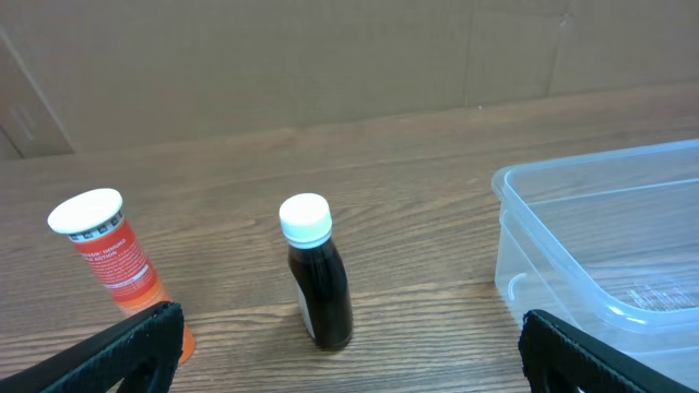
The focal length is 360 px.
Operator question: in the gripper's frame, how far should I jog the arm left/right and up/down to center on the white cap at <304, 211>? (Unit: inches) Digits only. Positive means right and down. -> [-1.0, 1.0]
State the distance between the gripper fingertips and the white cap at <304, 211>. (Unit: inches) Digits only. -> 4.6
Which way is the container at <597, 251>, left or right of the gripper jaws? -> right
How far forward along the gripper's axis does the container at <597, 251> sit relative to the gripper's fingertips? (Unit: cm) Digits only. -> 17.1
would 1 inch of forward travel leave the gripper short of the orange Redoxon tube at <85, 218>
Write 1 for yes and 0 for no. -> 1
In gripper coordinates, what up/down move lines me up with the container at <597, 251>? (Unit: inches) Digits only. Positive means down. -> 3.8
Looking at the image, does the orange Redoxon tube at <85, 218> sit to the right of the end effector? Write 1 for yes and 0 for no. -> 0
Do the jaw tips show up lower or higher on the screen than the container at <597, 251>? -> lower
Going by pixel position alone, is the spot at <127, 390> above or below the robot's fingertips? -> below
